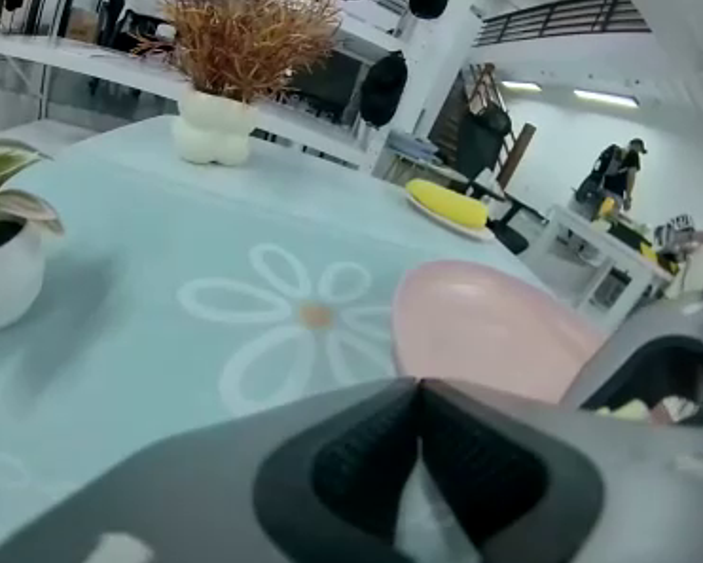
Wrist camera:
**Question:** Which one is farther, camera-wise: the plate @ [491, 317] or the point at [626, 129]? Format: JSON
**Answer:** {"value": "point at [626, 129]"}

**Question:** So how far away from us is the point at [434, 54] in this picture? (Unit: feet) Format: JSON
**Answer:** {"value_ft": 3.5}

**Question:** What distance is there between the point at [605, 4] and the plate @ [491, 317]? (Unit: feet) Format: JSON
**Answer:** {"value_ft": 16.2}

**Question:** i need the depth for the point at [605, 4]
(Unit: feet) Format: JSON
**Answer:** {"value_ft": 5.5}

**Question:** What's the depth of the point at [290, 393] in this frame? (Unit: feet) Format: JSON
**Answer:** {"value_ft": 0.5}

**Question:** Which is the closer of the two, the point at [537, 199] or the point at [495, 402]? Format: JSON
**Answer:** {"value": "point at [495, 402]"}

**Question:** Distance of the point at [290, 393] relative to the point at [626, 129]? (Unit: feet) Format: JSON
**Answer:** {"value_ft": 15.9}

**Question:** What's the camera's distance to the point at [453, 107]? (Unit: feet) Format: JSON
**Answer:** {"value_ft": 13.3}

